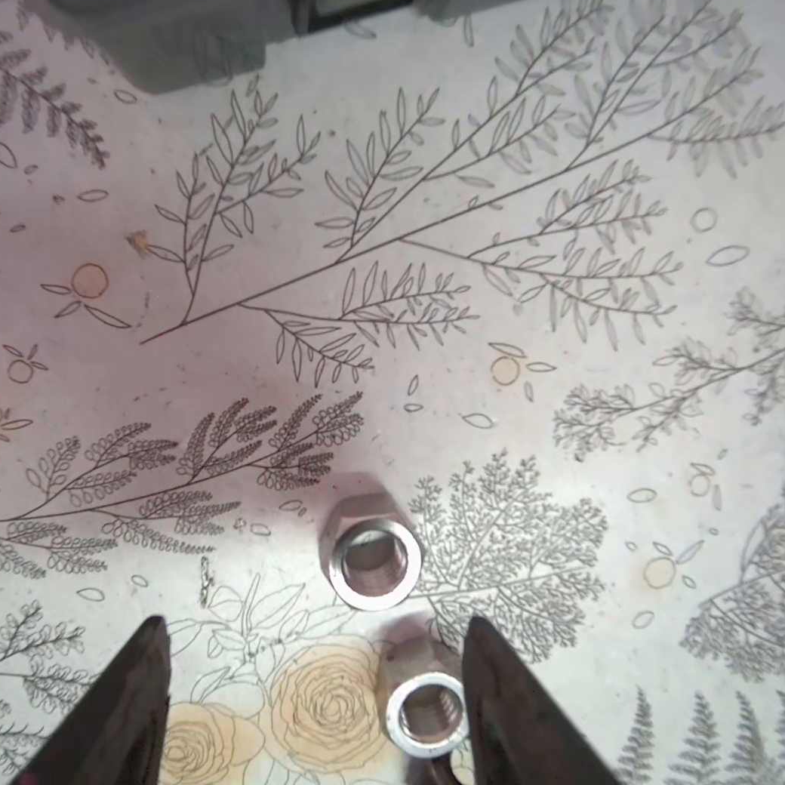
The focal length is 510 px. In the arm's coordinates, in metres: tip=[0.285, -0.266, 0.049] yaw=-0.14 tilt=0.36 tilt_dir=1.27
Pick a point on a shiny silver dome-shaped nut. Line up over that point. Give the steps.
Shiny silver dome-shaped nut: at (417, 685)
Going straight down, the gripper lands at: (305, 537)
Offset right in the picture ≈ 0.029 m
Offset up in the picture ≈ -0.032 m
Picture right, in the arm's axes = (cos(yaw), sin(yaw)) = (cos(-0.14), sin(-0.14)) = (0.990, -0.140)
Picture up, in the arm's axes = (-sin(yaw), cos(yaw)) = (0.140, 0.990)
Move = offset right × picture right + offset up × picture up = 0.029 × (0.990, -0.140) + (-0.032) × (0.140, 0.990) = (0.024, -0.036) m
New position = tip + move = (0.285, -0.266) + (0.024, -0.036) = (0.309, -0.302) m
Distance to move = √(0.024² + (-0.036)²) = 0.043 m
Lined up before moving (within 0.02 m)? 0.043 ≥ 0.02, so no
